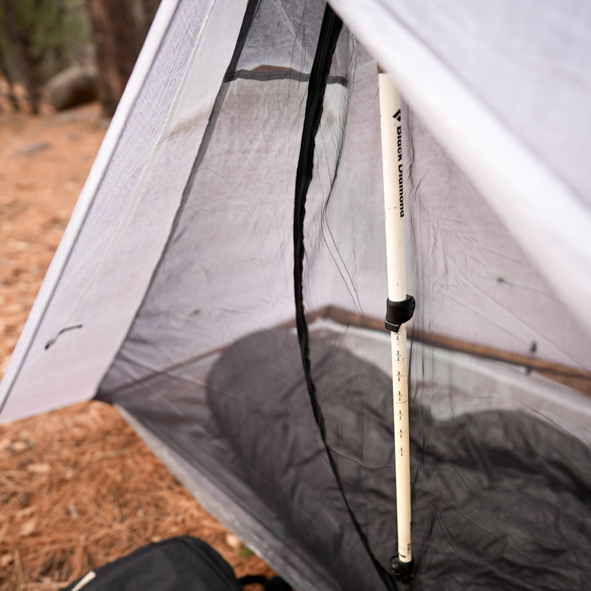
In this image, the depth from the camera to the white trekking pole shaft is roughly 63.4cm.
